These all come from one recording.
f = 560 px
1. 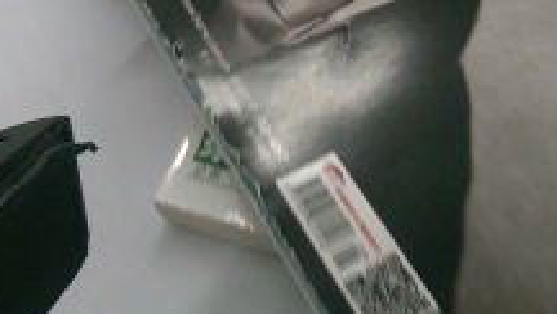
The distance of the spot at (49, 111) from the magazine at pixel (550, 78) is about 14 centimetres.
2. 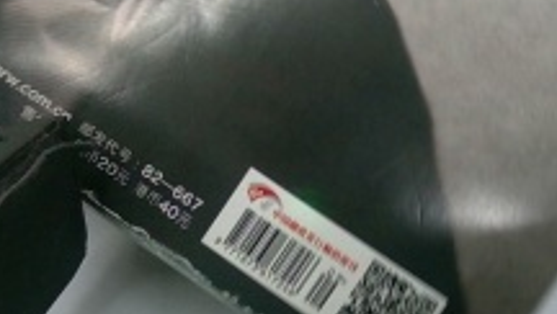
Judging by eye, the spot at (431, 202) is 9 centimetres from the camera.
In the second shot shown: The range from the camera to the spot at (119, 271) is 11 centimetres.
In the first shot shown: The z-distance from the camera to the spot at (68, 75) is 18 centimetres.
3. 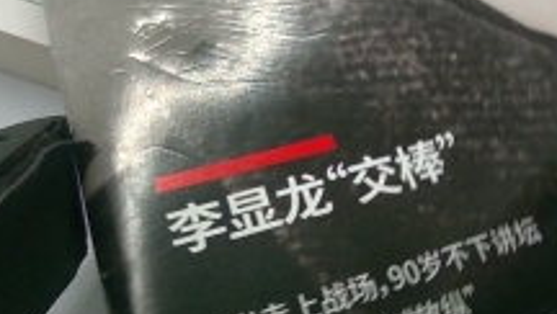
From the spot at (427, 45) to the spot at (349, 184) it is 3 centimetres.
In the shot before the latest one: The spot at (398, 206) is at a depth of 9 centimetres.
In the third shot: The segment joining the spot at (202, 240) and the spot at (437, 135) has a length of 4 centimetres.
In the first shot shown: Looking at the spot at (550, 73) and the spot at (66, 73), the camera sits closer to the spot at (550, 73).
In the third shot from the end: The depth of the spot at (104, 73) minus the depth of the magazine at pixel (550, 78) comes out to 5 centimetres.
